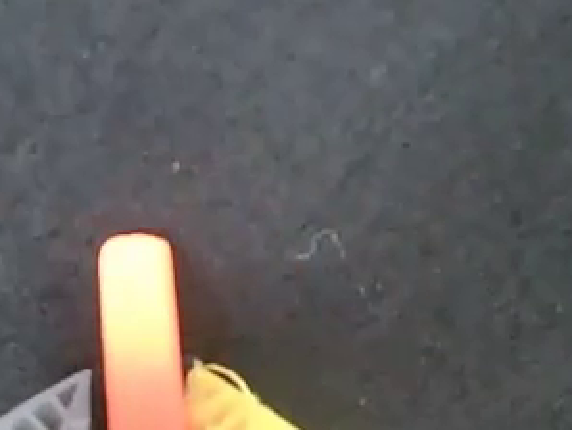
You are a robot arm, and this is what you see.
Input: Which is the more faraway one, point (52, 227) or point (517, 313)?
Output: Point (517, 313)
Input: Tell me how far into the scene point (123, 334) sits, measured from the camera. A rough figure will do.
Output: 0.11 m
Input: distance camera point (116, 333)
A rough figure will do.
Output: 0.11 m
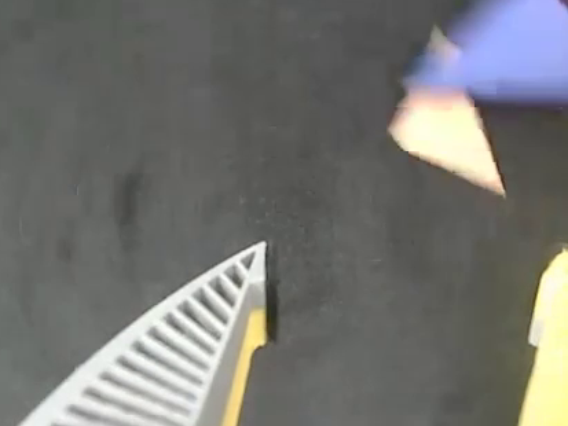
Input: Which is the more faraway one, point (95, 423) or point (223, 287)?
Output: Point (223, 287)
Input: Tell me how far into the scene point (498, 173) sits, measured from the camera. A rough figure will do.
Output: 0.19 m
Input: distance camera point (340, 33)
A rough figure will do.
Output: 0.19 m
